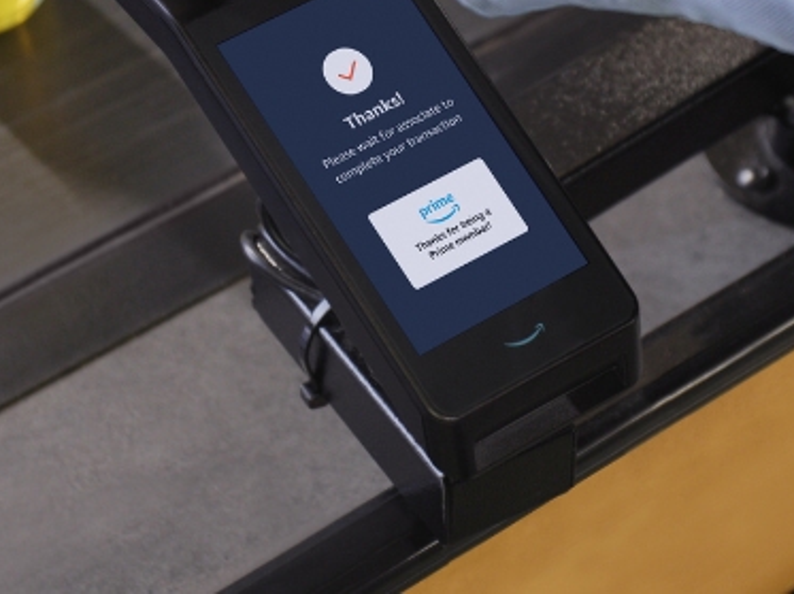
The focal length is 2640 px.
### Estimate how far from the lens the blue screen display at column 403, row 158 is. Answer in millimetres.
837 millimetres

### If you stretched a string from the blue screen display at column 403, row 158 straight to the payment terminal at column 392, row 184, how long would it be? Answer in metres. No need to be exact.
0.01 metres

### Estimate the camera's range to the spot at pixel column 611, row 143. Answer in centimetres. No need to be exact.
101 centimetres

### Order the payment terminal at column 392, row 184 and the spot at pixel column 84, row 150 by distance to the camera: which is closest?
the payment terminal at column 392, row 184

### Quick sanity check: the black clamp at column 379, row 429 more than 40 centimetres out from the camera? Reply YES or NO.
YES

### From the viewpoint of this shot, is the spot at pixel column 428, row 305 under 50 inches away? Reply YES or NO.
YES

